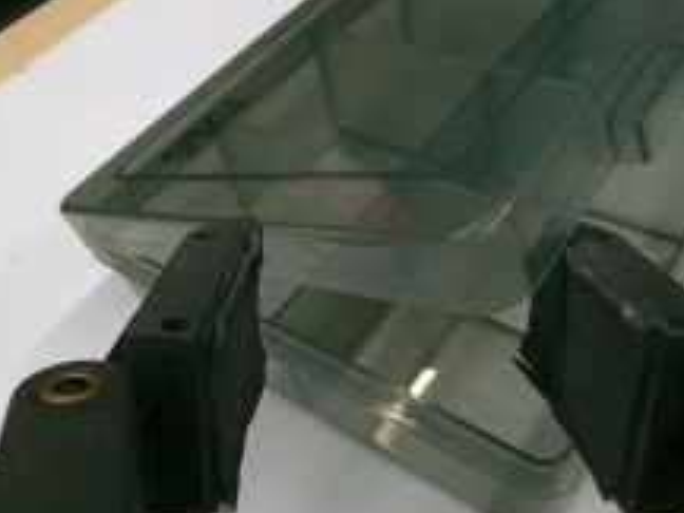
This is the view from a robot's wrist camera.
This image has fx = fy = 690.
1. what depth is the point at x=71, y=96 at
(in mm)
306 mm
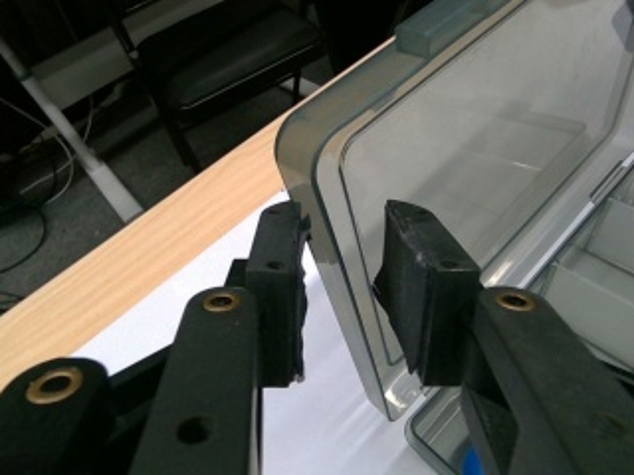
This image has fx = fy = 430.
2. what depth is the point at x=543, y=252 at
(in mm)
195 mm
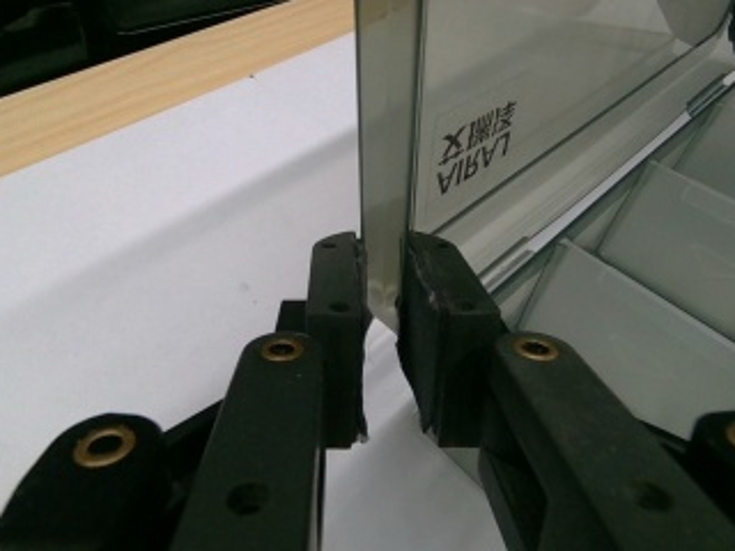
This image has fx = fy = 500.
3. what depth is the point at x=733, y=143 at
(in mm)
175 mm
